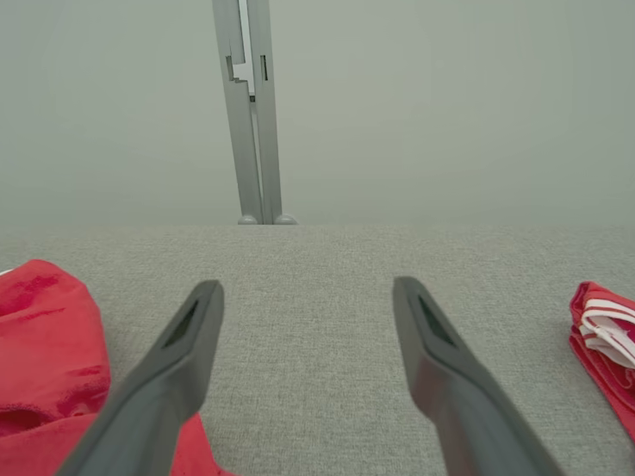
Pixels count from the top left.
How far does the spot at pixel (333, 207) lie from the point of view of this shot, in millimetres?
762 millimetres.
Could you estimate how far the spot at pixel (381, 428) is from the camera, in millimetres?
224 millimetres.
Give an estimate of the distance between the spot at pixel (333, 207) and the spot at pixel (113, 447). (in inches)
28 inches.
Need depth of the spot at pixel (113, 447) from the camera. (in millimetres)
63 millimetres.
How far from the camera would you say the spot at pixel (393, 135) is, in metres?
0.70 metres.
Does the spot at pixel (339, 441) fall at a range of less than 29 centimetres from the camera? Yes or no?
Yes.
